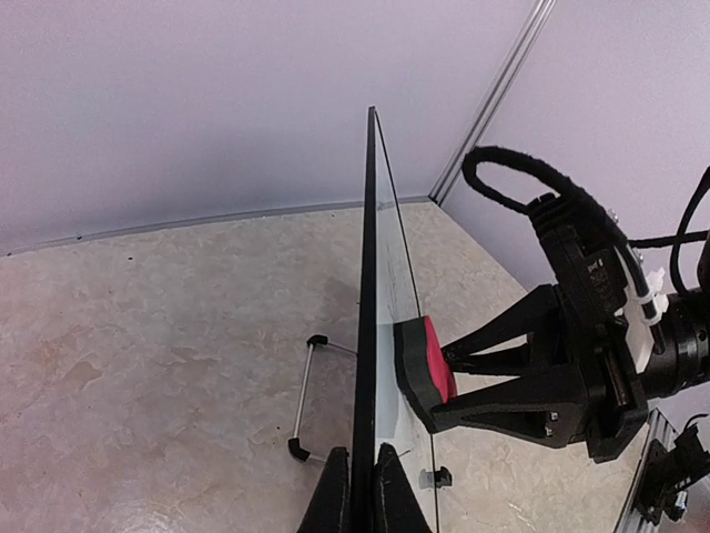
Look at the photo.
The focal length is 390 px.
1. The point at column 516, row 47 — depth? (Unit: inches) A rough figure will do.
Around 28 in.
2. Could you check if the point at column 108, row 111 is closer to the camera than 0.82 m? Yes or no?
yes
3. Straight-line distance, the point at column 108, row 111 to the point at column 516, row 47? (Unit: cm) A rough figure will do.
It's about 79 cm.
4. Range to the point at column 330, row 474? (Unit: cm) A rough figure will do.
Roughly 8 cm from the viewpoint.
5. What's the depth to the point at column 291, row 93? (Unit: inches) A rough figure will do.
Roughly 20 in from the viewpoint.
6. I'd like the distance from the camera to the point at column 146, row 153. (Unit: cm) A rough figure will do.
Looks like 44 cm.
